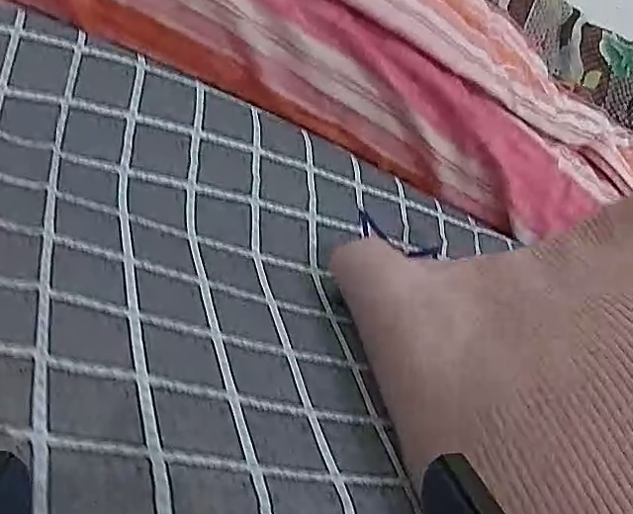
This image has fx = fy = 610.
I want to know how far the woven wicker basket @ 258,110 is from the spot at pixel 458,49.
This image doesn't seem to have a woven wicker basket in it.
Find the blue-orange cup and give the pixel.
I can't see the blue-orange cup here.
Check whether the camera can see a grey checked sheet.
Yes
